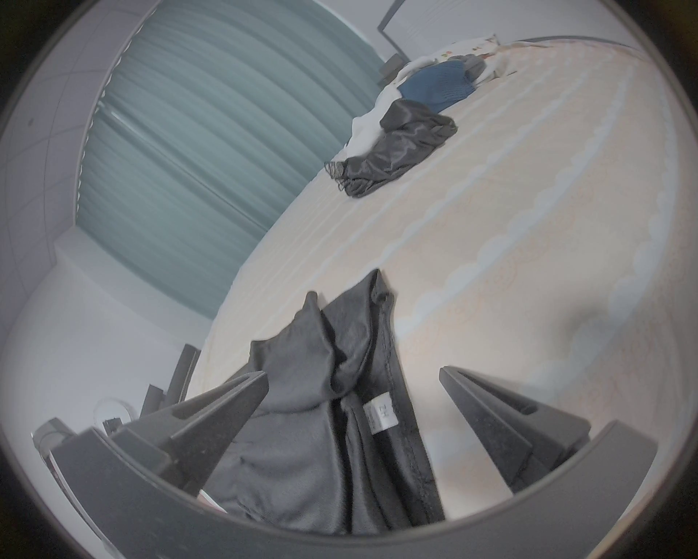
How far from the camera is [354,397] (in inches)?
4.36

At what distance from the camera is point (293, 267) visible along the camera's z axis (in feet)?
1.204

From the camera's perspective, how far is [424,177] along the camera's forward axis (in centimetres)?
20.5

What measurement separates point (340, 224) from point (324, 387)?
250 mm

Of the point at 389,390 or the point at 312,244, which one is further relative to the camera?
the point at 312,244

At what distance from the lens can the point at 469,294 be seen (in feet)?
0.337

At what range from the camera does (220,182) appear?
1.336 meters

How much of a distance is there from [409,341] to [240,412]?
0.336ft

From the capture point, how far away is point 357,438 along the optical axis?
9.1 cm

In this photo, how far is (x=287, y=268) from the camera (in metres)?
0.395

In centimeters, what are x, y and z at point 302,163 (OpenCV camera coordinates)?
(-38.2, -95.3, 138.3)

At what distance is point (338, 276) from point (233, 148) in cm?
172.1

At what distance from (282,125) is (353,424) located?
1767mm

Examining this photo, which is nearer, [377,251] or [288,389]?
[288,389]

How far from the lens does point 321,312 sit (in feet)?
0.646

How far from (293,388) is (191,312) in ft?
9.171

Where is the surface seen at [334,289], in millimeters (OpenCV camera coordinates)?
(-16, 11, 216)

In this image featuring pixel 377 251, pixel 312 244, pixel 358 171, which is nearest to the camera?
pixel 377 251

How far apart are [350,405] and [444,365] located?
64 mm

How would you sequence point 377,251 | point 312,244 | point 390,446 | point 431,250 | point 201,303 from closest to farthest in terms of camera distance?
point 390,446 < point 431,250 < point 377,251 < point 312,244 < point 201,303

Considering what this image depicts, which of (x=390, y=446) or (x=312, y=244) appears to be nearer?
(x=390, y=446)

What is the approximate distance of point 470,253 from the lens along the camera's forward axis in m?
0.116

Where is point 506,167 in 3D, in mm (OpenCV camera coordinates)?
(141, -100, 121)
